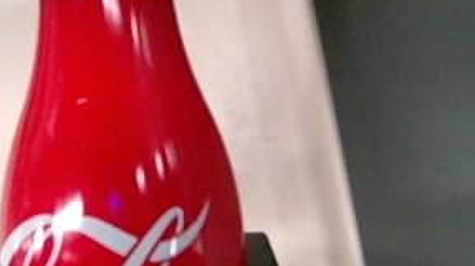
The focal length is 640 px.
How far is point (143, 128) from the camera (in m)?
0.115
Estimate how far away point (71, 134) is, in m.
0.115
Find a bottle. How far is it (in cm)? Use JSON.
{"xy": [121, 242], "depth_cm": 11.1}
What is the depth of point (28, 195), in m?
0.117
